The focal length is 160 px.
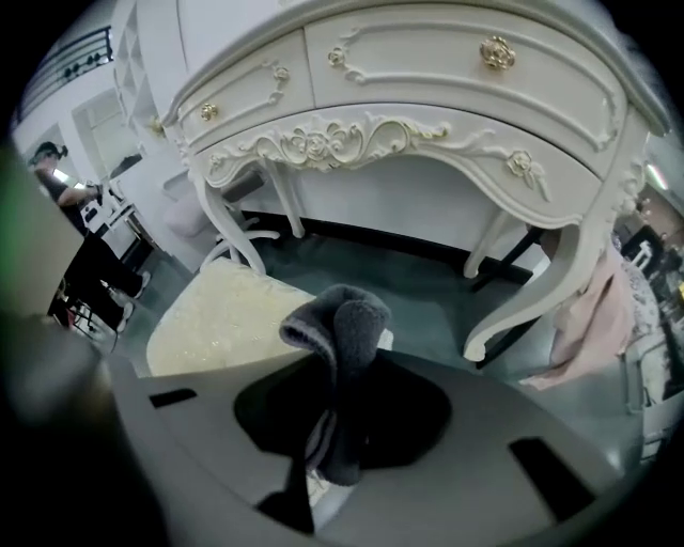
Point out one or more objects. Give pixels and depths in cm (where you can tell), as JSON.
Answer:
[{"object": "seat", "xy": [214, 319], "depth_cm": 17.7}, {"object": "cloth", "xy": [343, 331], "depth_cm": 8.3}, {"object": "pink garment", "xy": [597, 319]}, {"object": "white carved dressing table", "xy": [429, 107]}]

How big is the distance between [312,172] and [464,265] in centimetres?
84.4

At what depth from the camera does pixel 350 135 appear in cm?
16.9

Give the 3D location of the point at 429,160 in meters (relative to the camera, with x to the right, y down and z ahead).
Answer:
(0.288, -0.383, 0.467)

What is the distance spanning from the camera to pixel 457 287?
0.653 m

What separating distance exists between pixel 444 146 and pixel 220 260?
0.385 metres

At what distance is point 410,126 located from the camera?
0.442 ft

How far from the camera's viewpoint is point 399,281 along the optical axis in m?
0.711

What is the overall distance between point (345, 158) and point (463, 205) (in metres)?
0.565

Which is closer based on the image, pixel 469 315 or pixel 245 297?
pixel 245 297

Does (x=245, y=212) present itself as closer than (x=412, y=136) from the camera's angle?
No

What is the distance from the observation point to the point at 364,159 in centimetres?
18.9

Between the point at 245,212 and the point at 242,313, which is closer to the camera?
the point at 242,313

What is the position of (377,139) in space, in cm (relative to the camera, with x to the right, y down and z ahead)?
(3.7, -15.7, 16.1)

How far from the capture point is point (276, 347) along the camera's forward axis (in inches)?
6.11

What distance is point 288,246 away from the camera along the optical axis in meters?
0.937

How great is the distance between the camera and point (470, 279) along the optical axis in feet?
2.187

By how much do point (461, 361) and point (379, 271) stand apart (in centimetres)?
50.8
